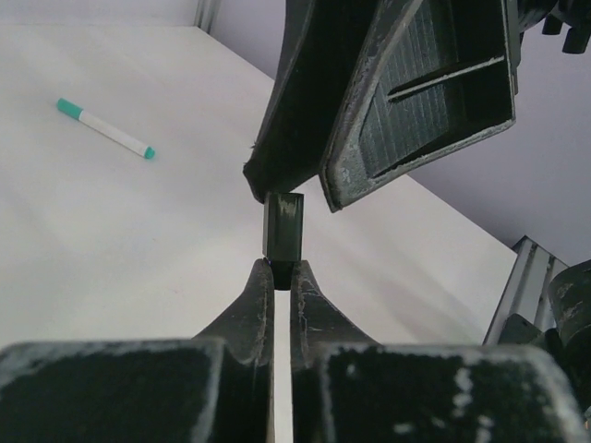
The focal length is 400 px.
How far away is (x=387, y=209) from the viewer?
0.534m

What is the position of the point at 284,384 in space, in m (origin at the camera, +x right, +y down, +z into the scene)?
(-0.002, 0.037, 0.089)

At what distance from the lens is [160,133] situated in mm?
468

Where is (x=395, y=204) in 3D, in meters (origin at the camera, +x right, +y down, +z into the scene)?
(0.139, -0.024, 0.553)

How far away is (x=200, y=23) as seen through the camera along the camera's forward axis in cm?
78.7

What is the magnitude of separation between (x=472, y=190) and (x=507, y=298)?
0.701 ft

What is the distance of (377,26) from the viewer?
0.117 meters

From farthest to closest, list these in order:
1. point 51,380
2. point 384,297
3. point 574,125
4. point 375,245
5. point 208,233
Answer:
point 574,125
point 375,245
point 384,297
point 208,233
point 51,380

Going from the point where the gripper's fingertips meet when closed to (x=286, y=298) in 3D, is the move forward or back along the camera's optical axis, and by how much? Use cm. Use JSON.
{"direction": "back", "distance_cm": 4.4}

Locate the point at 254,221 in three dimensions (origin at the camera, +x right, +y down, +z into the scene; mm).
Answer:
(-43, 0, 416)

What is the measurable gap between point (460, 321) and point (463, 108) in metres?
0.335

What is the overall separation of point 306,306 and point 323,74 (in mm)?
96

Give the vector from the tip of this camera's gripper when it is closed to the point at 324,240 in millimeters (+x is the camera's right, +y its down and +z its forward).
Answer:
(36, 2, 287)

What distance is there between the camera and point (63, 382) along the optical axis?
3.2cm

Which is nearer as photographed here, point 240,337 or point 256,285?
point 240,337

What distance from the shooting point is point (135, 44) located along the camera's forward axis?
2.014ft

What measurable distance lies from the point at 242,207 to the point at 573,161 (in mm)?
465

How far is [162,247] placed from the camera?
34.7 centimetres

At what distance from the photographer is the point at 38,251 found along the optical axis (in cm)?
29.9

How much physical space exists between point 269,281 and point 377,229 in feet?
1.270

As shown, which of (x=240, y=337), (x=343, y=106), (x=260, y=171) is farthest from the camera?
(x=260, y=171)

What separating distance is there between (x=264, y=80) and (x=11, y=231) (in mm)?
495

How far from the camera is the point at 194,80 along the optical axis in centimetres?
59.7

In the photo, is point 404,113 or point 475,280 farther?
point 475,280

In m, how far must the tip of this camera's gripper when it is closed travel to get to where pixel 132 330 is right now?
0.184

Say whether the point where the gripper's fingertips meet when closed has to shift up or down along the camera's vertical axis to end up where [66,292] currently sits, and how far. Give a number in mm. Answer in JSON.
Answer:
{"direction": "down", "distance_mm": 33}

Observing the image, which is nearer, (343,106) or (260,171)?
(343,106)
